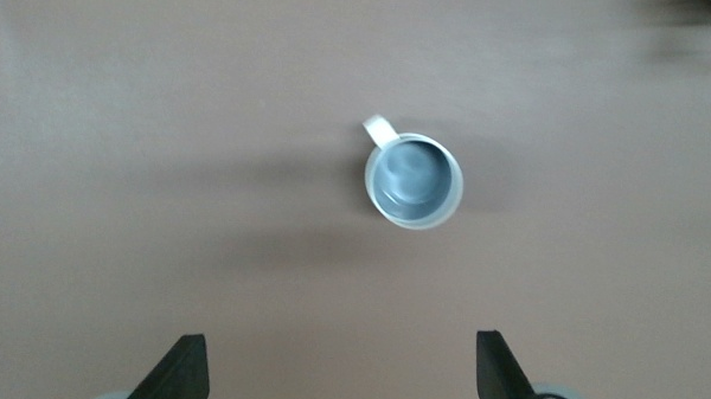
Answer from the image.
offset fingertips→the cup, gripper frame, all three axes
5.7 cm right / 1.1 cm up / 33.5 cm forward
